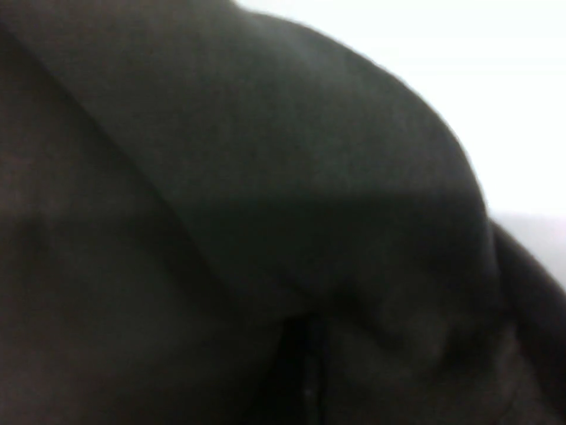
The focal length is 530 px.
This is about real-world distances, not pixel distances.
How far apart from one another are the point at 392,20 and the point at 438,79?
0.02 metres

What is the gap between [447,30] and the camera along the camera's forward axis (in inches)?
4.83

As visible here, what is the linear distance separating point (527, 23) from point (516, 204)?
40 mm

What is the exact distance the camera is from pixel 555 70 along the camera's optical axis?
0.398 ft

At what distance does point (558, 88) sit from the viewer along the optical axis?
0.399 feet

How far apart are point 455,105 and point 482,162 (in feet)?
0.05

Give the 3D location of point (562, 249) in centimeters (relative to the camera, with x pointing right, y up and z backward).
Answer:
(6.4, -0.9, -12.3)

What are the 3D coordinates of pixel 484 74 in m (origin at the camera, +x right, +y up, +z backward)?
(0.046, 0.031, -0.123)

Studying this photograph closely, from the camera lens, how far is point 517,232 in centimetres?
12.4

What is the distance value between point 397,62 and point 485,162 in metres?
0.03

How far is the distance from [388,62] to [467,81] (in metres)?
0.02

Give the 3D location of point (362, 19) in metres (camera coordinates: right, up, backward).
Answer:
(0.018, 0.044, -0.124)

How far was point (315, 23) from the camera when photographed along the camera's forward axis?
0.12 metres

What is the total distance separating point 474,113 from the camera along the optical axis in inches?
4.85

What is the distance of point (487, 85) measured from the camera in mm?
123

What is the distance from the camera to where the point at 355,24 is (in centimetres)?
12.4

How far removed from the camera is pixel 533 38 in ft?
0.40
